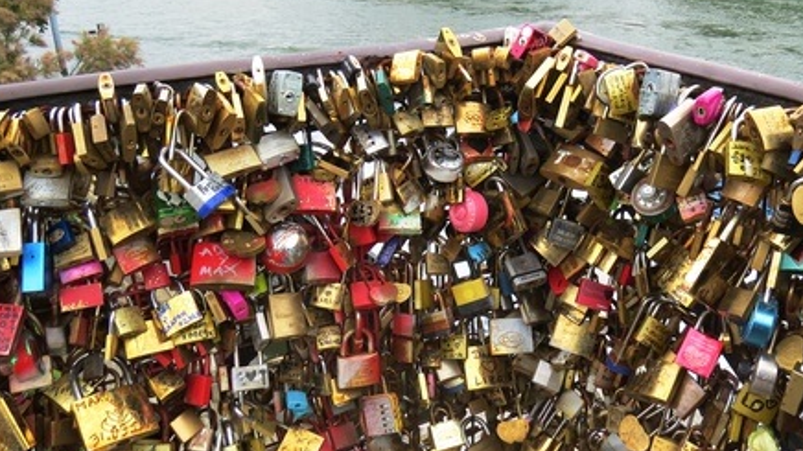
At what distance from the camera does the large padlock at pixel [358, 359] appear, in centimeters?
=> Roughly 102.0 centimeters.
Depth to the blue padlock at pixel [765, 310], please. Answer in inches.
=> Roughly 33.5 inches.
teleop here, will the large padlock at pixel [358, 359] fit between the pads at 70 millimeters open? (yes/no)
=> Yes.
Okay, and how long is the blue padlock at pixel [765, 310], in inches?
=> Roughly 2.9 inches.
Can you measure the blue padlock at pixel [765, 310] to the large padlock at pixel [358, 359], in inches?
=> Roughly 14.6 inches.
